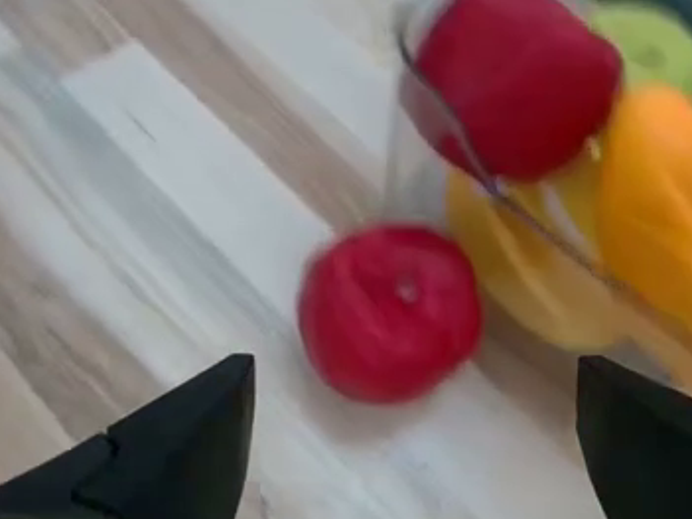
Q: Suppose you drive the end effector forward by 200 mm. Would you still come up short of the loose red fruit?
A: Nope.
